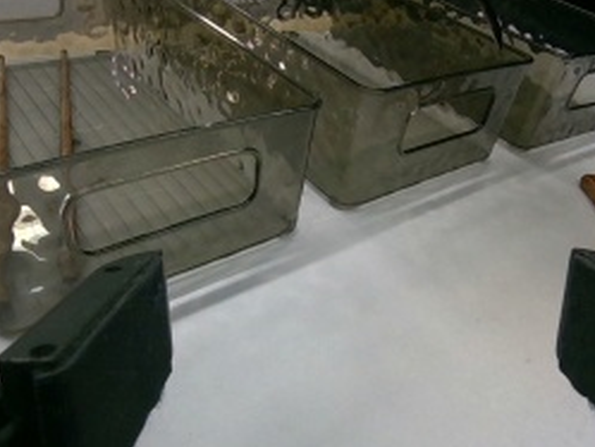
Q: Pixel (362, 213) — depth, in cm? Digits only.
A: 30.7
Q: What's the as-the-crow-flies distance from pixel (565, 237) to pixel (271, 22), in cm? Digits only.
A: 34.3
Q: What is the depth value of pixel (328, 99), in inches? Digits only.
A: 11.0
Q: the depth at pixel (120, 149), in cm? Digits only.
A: 18.8
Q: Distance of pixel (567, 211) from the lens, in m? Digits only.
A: 0.339
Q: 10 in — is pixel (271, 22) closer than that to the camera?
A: nope
